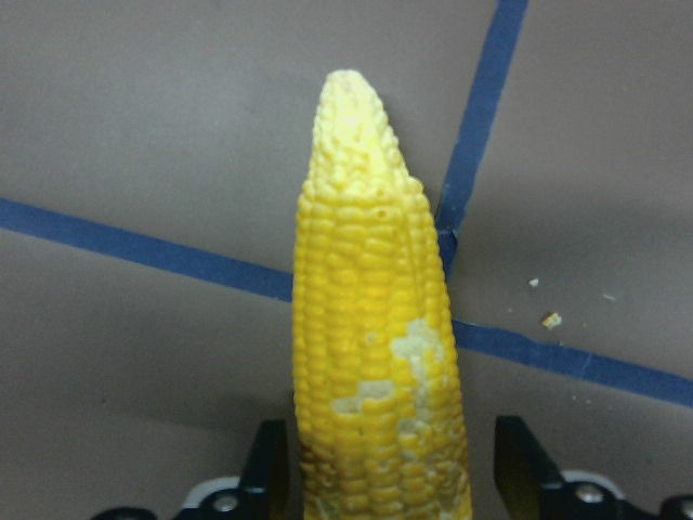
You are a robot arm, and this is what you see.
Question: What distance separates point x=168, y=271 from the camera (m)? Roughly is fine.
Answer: 0.17

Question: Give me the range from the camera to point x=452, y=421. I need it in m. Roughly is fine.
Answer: 0.14

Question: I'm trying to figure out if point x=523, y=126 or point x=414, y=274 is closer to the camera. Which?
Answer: point x=414, y=274

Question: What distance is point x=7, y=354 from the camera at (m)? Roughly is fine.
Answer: 0.17

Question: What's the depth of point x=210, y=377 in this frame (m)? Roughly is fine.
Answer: 0.17

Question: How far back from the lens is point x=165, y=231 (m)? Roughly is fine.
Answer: 0.17

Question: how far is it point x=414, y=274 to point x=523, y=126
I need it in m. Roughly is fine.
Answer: 0.07

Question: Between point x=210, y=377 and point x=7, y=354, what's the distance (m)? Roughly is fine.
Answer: 0.07

